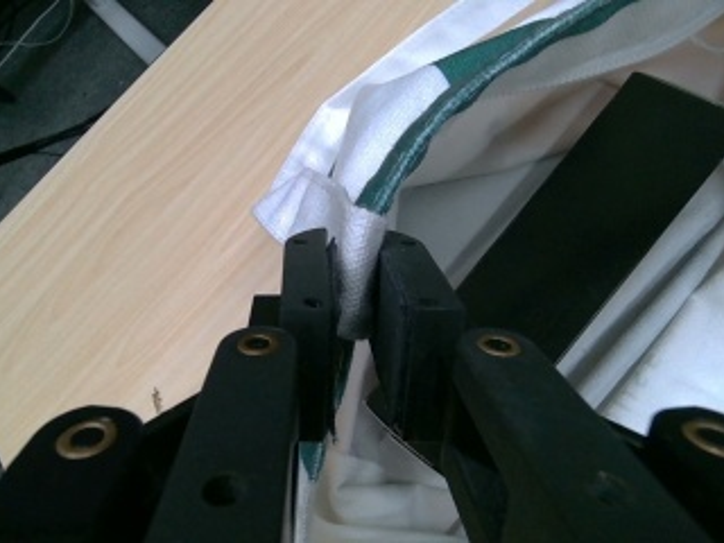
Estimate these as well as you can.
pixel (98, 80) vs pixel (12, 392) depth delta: 40.2 inches
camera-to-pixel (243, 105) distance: 13.6 inches
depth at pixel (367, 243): 4.1 inches
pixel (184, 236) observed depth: 12.7 inches
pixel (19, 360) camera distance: 12.6 inches
